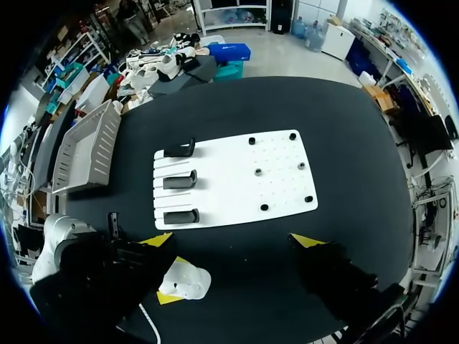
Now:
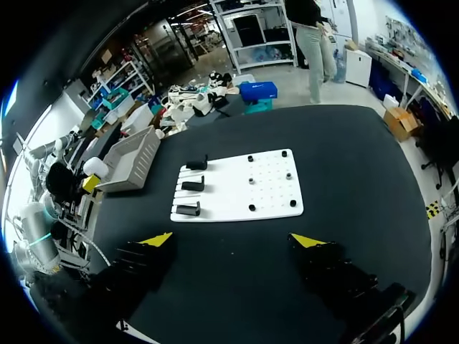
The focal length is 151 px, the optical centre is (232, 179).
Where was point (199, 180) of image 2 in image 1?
[186, 174]
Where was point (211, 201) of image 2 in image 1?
[209, 200]
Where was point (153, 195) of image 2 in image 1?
[124, 193]
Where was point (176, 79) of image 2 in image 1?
[134, 45]
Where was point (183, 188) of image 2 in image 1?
[166, 186]
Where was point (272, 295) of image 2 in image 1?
[291, 291]
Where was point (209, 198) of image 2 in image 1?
[205, 196]
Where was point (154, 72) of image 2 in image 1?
[111, 40]
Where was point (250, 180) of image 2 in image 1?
[257, 171]
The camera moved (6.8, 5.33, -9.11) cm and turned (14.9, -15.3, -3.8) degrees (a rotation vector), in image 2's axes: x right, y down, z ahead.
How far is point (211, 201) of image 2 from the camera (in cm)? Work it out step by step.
In image 1: (209, 200)
Lens distortion: small
With the camera's turn undone = (209, 200) rotated by (-14.9, 15.3, 3.8) degrees = (247, 242)
Disparity in y = 242 - 201 = 41 px
Pixels from centre = 242 - 179 = 63 px
Depth = (focal length * move down - pixels from centre * move ahead) / disparity = (151 * 5.33 - 63 * (-9.11)) / 41 = (804.83 - (-573.93)) / 41 = 1378.76 / 41 = 33.6 cm
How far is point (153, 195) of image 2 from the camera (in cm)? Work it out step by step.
In image 1: (124, 193)
Lens distortion: too large to triangulate
Estimated depth ≈ 41.1 cm
